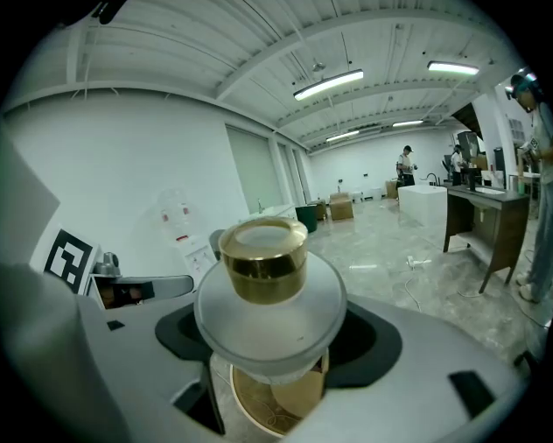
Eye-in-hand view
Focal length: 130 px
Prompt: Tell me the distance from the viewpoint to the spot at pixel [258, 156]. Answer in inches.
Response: Somewhere near 107.1 inches.

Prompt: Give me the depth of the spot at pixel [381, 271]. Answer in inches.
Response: About 44.7 inches from the camera.

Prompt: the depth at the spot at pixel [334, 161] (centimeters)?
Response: Depth: 482.1 centimeters.

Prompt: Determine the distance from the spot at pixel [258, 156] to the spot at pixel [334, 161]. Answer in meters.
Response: About 3.570 meters.

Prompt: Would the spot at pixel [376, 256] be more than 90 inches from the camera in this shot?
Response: no

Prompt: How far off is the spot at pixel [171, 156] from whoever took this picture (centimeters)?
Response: Maybe 113.8 centimeters.

